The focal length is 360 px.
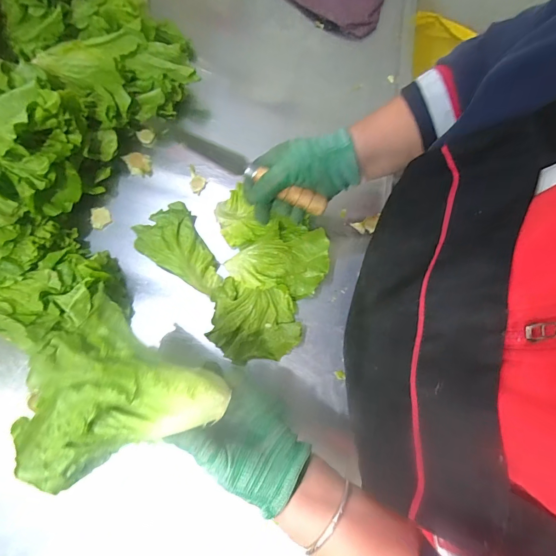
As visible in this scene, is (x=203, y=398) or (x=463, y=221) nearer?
(x=463, y=221)

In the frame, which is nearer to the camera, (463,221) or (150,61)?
(463,221)

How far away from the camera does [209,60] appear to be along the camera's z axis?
0.781 metres

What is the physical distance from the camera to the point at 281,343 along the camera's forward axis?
17.01 inches

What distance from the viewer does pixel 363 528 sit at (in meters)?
0.279

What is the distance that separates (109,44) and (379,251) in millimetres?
455

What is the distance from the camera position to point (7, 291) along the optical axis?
394mm

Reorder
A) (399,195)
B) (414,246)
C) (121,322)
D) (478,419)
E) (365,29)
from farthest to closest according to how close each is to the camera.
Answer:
(365,29) → (121,322) → (399,195) → (414,246) → (478,419)

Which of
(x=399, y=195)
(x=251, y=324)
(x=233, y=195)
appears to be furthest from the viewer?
(x=233, y=195)

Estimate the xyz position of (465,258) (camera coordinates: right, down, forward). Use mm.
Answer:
(115, -12, 219)

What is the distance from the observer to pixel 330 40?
0.570 m

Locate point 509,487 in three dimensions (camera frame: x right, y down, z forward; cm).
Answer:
(11.1, 10.1, 17.1)

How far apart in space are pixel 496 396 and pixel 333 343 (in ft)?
0.879

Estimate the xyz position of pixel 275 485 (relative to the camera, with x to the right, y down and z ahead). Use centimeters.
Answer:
(-0.2, 16.7, 28.5)

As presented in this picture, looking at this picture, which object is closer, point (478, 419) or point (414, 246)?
point (478, 419)

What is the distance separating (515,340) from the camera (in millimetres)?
201

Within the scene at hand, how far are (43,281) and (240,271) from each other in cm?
21.2

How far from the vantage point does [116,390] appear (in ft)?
0.913

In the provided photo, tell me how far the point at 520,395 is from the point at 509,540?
65 millimetres

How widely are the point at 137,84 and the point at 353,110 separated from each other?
0.383 metres

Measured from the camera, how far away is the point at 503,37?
30.2cm

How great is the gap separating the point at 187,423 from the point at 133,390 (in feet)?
0.166

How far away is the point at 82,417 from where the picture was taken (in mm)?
274
